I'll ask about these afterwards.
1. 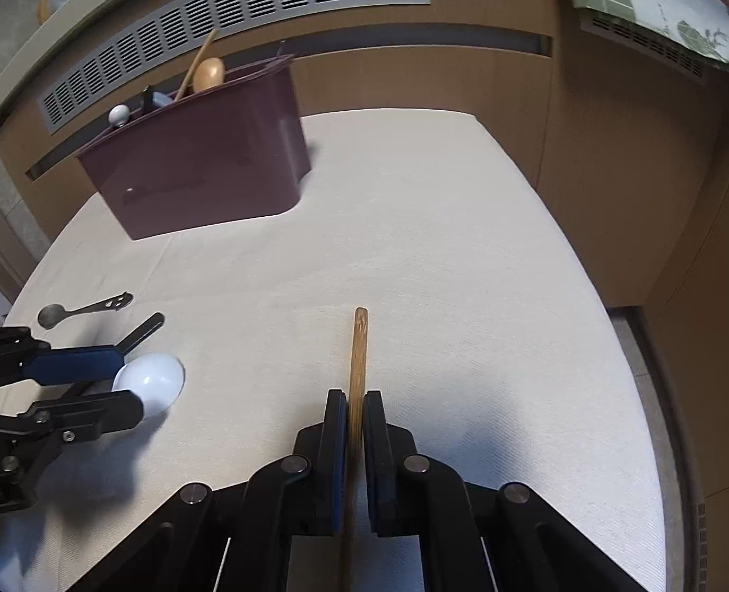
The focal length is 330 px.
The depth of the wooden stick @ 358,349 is 14.5 cm.
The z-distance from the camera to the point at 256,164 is 19.7 cm.
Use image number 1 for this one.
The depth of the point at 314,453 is 8.4 cm.
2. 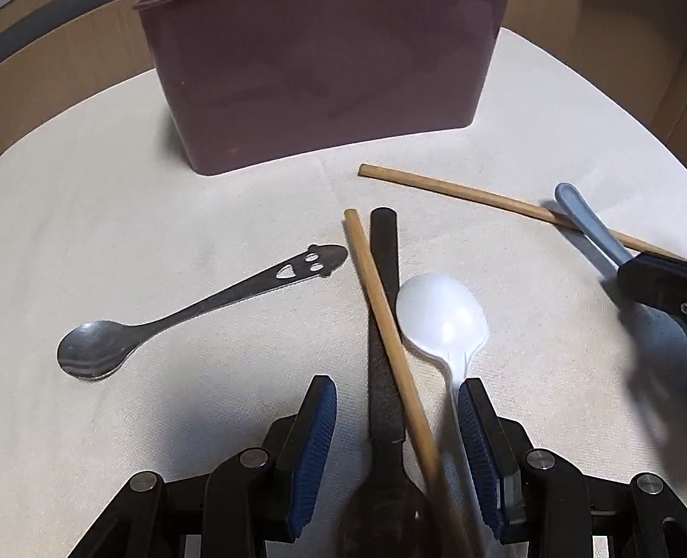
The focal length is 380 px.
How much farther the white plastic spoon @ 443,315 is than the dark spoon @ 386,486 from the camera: 2.9 cm.
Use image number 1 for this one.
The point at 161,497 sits 10.4 cm from the camera.
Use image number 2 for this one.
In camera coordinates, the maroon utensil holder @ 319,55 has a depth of 15.7 cm.
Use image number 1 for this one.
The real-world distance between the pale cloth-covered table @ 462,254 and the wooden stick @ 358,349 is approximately 8.3 cm.
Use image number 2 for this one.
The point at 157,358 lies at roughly 13.9 cm from the camera.
